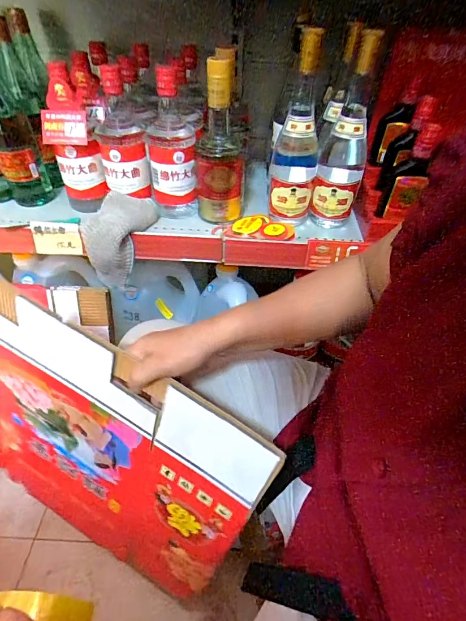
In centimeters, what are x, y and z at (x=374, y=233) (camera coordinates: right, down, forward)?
(22.6, -12.4, 57.2)

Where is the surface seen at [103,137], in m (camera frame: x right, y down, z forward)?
(-0.200, -0.266, 0.551)

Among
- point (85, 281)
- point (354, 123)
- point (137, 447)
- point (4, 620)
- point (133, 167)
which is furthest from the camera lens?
point (85, 281)

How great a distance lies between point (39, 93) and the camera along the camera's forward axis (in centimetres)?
66.0

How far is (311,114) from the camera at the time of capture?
516 mm

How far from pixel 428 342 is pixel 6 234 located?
2.061 feet

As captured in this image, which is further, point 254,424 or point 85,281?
point 85,281

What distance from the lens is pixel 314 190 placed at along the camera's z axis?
23.19 inches

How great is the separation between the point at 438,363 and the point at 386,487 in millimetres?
137

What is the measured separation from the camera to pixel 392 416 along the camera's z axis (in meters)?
0.379

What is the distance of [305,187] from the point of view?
57.6 cm

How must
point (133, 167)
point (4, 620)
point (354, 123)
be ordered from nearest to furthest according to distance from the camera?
point (4, 620)
point (354, 123)
point (133, 167)

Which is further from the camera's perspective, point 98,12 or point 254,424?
point 98,12

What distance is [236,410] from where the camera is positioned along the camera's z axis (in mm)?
473

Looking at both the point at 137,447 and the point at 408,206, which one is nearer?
the point at 137,447

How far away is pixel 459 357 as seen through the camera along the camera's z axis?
362 millimetres

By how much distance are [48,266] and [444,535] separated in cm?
73.3

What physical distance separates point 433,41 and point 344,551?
25.02 inches

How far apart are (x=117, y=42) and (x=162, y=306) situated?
47.4cm

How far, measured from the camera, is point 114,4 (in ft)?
1.645

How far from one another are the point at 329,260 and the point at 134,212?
0.335 metres

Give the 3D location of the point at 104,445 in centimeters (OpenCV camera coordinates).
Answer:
(-17.7, 18.7, 49.2)

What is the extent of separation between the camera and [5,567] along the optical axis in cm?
69.3
